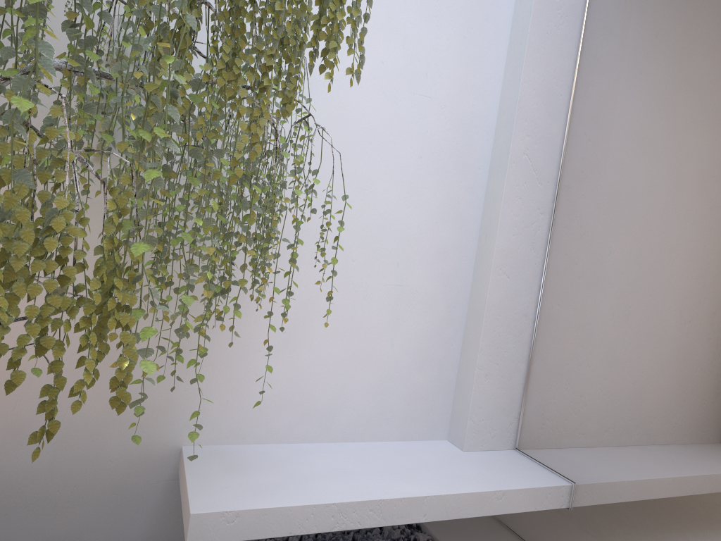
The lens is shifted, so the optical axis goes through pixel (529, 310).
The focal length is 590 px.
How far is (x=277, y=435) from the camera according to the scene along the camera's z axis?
255 centimetres

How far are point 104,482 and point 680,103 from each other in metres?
2.60

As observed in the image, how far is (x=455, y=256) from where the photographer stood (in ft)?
9.50

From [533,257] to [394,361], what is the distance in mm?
825

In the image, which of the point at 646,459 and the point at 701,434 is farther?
the point at 646,459

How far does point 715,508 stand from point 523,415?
1.20m

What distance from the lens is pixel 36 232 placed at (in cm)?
88

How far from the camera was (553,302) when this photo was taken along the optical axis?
2.85 m

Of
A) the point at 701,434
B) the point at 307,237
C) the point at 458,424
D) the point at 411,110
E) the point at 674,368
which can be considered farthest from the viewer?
the point at 458,424

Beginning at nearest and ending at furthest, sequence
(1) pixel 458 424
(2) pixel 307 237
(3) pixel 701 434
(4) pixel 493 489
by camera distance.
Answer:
(3) pixel 701 434, (4) pixel 493 489, (2) pixel 307 237, (1) pixel 458 424

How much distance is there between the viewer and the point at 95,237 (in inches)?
84.1

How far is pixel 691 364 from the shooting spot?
6.87 feet

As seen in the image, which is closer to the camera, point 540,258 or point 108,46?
point 108,46

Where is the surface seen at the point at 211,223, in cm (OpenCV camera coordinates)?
(-74, -20, 139)

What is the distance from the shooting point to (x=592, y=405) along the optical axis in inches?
99.1

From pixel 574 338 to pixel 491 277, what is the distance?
492 mm

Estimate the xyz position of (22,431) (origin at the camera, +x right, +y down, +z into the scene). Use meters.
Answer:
(-1.77, 0.43, 2.09)

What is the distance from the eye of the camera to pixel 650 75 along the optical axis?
2448 millimetres

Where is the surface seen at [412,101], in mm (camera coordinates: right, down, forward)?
(-538, -953, 2694)

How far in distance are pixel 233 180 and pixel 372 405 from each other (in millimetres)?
1566

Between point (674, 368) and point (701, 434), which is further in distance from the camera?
point (674, 368)

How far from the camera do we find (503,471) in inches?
103

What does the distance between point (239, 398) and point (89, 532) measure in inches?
27.1
